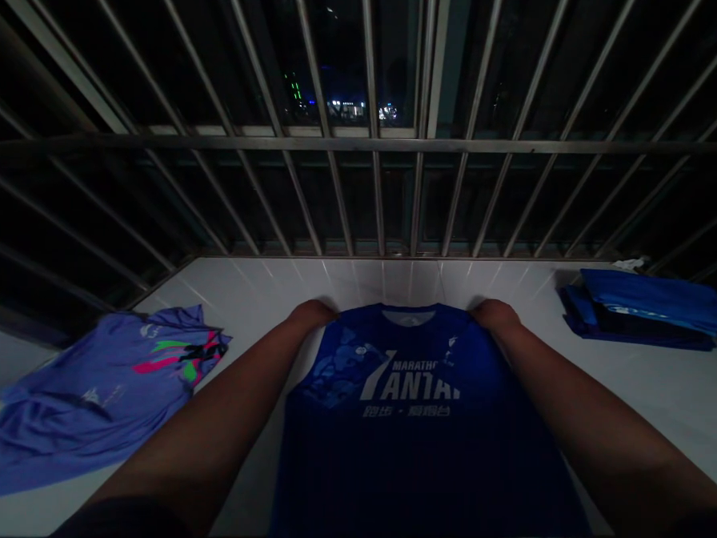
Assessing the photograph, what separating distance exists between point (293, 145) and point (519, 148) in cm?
48.4

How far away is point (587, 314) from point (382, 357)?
18.99 inches

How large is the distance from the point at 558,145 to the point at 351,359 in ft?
2.406

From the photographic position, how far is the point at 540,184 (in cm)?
53.0

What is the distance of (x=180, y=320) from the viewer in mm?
674

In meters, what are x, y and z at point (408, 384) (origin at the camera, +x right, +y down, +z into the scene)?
(0.099, 0.287, 0.471)

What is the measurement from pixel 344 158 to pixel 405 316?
0.531 m

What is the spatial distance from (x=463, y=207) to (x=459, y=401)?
2.388 ft

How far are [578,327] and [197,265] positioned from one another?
3.633 ft

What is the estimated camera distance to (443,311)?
60.6cm

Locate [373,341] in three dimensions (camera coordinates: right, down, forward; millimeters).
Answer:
(39, 210, 558)

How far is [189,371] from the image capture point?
550mm

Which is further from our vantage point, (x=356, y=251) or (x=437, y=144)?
(x=356, y=251)

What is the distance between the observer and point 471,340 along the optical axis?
0.525m

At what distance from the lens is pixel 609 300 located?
45.7 centimetres

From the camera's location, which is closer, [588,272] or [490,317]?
[490,317]

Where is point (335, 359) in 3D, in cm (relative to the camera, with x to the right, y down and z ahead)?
(-4.0, 24.4, 53.5)

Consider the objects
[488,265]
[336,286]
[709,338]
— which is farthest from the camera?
[336,286]

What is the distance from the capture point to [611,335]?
47.1 centimetres

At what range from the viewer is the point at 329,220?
924mm

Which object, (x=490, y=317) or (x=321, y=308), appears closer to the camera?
(x=490, y=317)

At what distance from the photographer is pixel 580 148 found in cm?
44.1

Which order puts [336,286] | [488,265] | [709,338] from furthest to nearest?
[336,286]
[488,265]
[709,338]
